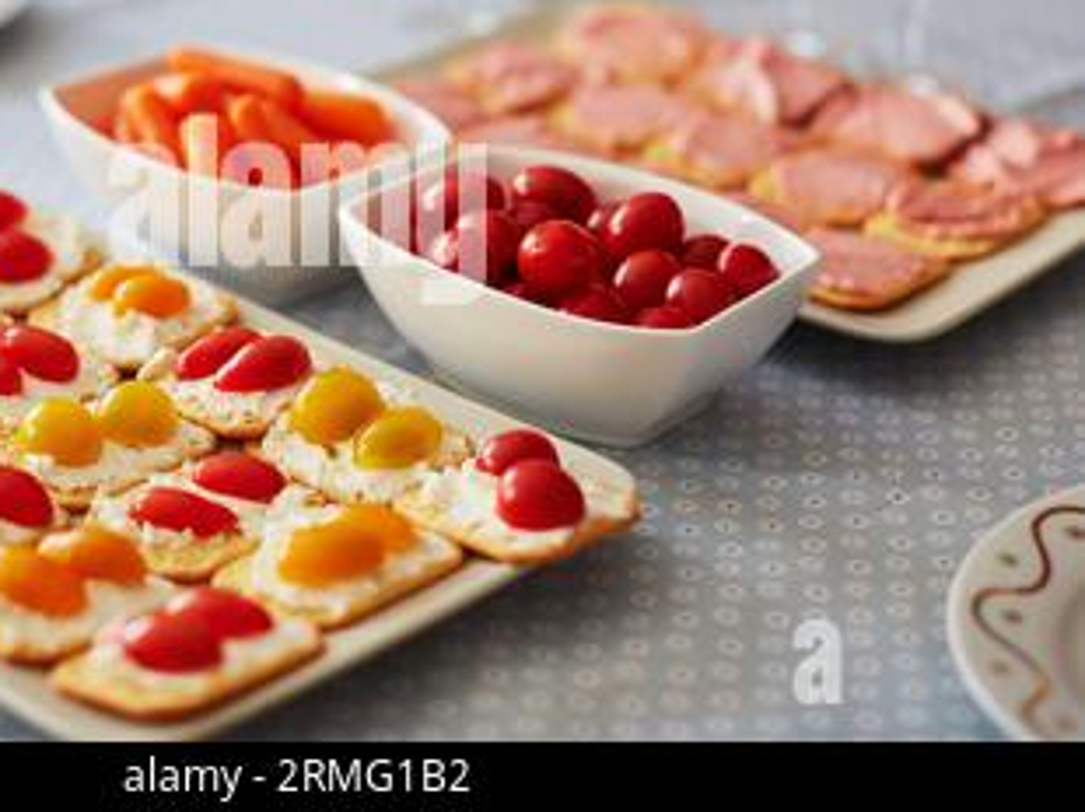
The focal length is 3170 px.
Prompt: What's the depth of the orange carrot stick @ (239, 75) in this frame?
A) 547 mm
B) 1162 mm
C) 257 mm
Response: B

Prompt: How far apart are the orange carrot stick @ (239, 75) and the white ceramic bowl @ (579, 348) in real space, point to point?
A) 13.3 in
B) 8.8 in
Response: B

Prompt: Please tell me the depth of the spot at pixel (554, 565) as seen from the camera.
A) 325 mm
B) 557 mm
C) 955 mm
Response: C

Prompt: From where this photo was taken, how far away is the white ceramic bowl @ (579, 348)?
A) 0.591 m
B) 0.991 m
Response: B

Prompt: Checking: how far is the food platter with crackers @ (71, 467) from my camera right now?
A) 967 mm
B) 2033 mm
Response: A

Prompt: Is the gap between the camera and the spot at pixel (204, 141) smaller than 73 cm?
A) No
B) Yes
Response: A

